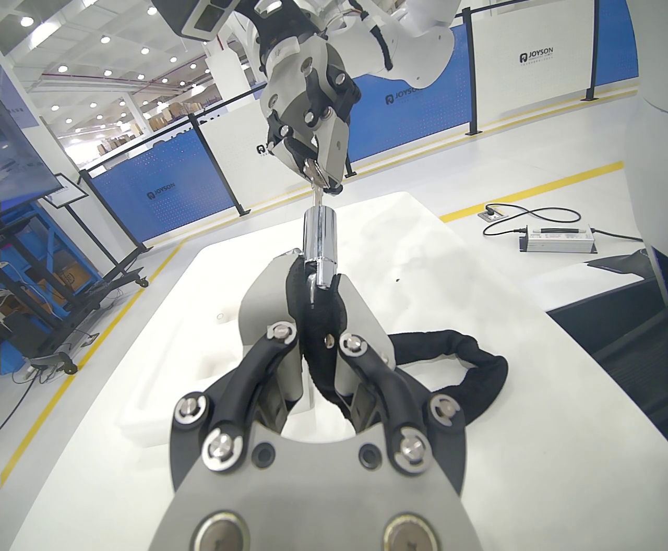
(1) Any idea how far the spot at pixel [487, 225] is from the chrome lock cylinder at [319, 231]? Reply in plain English.
Solution: roughly 158 centimetres
(2) Which is nearer to the camera, would you say: the spot at pixel [128, 164] or the chrome lock cylinder at [319, 231]? Reply in plain English.
Solution: I'd say the chrome lock cylinder at [319, 231].
(3) Determine the distance from the spot at pixel [543, 89] to the spot at pixel [275, 35]. Reply in plain English.
Solution: That's roughly 393 centimetres.
(4) please estimate depth for the spot at pixel [487, 225]
Reply in plain English.
Solution: Its depth is about 137 centimetres.
(5) What is the depth value of the spot at pixel [391, 296]? Reply in plain English.
Solution: 35 centimetres from the camera.
(6) Give the depth of the spot at pixel [182, 248] relative to the camera. Reply in plain English.
Solution: Its depth is about 297 centimetres.
(7) Need depth of the spot at pixel [275, 35] from the camera. Reply in plain English.
Solution: Close to 20 centimetres.
(8) Is the spot at pixel [515, 230] at a shallower depth than the spot at pixel [543, 89]? Write 1 for yes and 0 for no.
Solution: 1
